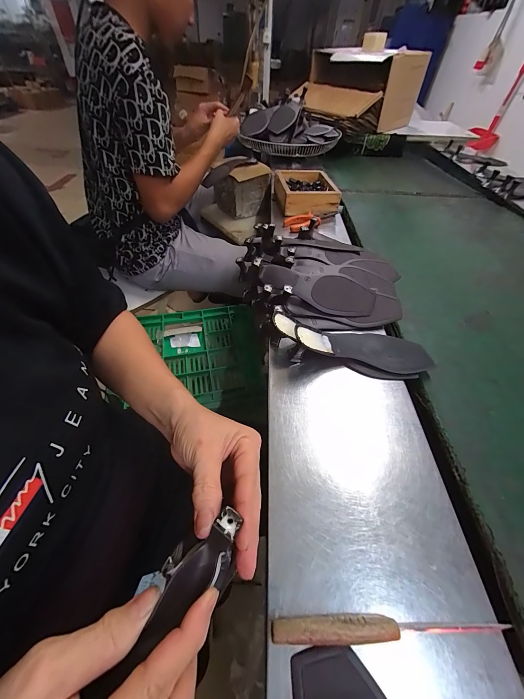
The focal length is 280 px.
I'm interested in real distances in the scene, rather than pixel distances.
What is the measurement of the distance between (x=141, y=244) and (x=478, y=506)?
84.3 centimetres

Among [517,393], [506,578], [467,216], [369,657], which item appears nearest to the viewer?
[369,657]

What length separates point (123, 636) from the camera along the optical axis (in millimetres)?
166

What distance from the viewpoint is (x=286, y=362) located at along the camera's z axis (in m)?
0.423

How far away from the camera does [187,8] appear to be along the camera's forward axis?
0.590 meters

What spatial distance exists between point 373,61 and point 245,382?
5.459 ft

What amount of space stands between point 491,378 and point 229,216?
0.893 meters

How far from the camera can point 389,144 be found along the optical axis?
1352 mm

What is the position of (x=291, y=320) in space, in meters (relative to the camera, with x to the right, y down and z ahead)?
(0.045, -0.047, 0.427)

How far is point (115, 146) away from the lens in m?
0.603

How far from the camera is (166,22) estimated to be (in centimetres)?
58.6

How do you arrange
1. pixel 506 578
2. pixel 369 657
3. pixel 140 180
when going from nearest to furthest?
pixel 369 657, pixel 506 578, pixel 140 180

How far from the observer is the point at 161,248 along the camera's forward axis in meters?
0.753

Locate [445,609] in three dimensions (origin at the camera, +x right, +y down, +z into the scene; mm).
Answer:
(159, 225, 251)

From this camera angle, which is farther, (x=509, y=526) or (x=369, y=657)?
(x=509, y=526)

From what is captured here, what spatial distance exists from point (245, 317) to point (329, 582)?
0.609m

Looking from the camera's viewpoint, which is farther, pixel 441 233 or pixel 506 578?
pixel 441 233

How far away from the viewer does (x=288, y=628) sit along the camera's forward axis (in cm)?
23.1

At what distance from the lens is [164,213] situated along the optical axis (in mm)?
689

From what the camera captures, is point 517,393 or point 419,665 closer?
point 419,665

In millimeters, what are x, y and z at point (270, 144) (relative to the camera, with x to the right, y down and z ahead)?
(29, -767, 986)

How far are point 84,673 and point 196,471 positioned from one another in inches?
4.34

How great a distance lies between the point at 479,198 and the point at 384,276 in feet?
2.494
